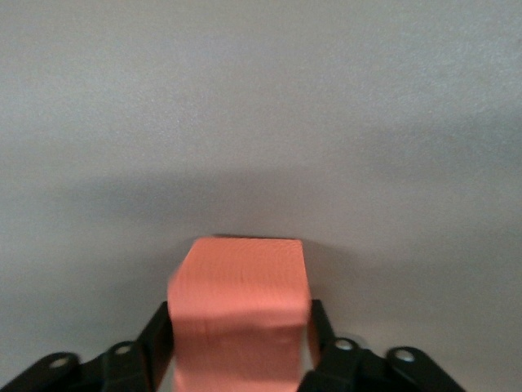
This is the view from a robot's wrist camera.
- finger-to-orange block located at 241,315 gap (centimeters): 3.1
